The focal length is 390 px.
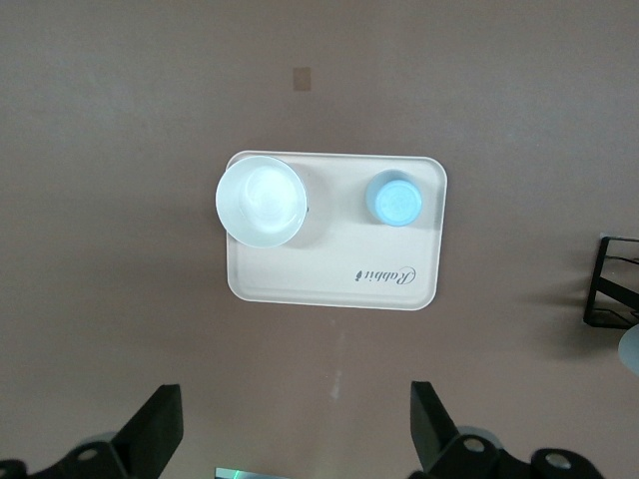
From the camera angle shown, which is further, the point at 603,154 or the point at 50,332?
the point at 50,332

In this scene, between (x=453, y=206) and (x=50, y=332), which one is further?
(x=50, y=332)

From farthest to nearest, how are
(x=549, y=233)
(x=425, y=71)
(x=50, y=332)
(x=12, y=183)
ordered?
(x=50, y=332) > (x=12, y=183) > (x=549, y=233) > (x=425, y=71)

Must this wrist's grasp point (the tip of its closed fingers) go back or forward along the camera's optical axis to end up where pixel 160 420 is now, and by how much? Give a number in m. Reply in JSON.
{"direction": "back", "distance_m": 0.035}

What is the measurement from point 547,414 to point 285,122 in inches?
23.35

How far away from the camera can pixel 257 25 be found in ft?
1.66

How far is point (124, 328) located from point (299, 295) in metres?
0.29

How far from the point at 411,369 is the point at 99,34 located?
65.8cm

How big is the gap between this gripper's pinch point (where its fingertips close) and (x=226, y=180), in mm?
381

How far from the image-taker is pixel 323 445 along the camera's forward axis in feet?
2.08

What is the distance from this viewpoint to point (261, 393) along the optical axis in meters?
0.62

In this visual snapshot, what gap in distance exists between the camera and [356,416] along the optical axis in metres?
0.62

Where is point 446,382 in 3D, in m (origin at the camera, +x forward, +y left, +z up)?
(0.597, -0.192, -0.215)

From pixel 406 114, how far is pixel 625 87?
277mm

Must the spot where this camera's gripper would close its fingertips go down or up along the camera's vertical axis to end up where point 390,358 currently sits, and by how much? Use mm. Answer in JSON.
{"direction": "down", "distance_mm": 115}

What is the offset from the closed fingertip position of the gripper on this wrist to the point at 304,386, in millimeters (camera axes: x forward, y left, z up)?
(451, 19, -165)

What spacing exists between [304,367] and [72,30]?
585 millimetres

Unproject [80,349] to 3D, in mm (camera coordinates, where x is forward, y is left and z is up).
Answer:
(631, 398, -174)

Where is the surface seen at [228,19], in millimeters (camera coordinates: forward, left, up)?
(508, 125, 297)

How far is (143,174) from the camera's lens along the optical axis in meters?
0.56

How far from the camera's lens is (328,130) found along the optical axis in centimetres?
53.0

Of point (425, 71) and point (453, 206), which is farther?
point (453, 206)

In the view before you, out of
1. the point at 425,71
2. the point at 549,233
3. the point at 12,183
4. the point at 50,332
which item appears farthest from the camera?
the point at 50,332

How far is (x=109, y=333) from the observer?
621 millimetres

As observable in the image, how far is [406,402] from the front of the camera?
1.994 feet

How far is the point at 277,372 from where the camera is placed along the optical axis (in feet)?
2.01

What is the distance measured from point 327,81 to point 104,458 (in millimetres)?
501
